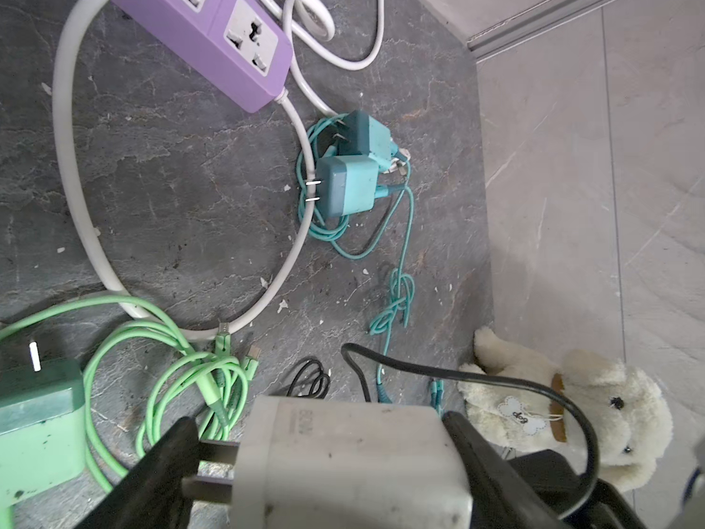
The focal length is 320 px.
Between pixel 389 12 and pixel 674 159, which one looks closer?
pixel 389 12

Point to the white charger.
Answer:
(348,481)

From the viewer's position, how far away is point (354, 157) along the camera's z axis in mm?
253

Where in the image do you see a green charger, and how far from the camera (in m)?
[9, 429], 0.110 m

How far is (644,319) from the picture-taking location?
0.565 metres

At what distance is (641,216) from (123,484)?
0.706m

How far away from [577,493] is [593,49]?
2.143ft

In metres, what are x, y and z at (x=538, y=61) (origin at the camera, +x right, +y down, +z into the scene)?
(0.331, -0.342, 0.600)

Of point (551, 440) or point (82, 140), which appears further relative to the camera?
point (551, 440)

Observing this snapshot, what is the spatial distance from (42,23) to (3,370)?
0.157 m

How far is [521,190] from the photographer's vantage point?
2.121 ft

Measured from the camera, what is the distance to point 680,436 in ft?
1.841

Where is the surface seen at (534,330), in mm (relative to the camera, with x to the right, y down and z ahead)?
(349, 120, 664)

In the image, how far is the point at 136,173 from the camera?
0.560 feet

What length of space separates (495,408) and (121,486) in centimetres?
50.7

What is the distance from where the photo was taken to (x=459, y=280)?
520 mm

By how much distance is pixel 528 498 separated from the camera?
2.86 inches

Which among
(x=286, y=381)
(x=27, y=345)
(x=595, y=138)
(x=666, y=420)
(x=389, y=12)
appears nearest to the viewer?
(x=27, y=345)

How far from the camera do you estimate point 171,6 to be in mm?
161
